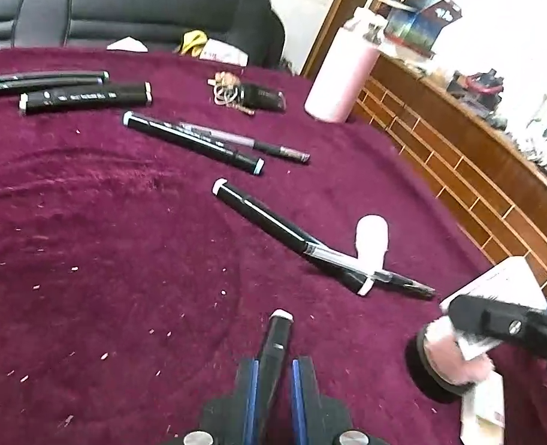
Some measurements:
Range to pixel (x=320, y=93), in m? 0.520m
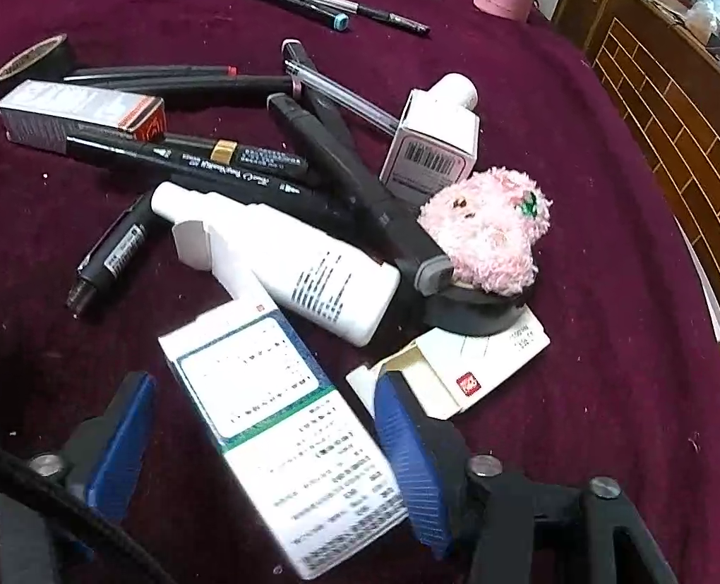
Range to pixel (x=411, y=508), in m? 0.089m
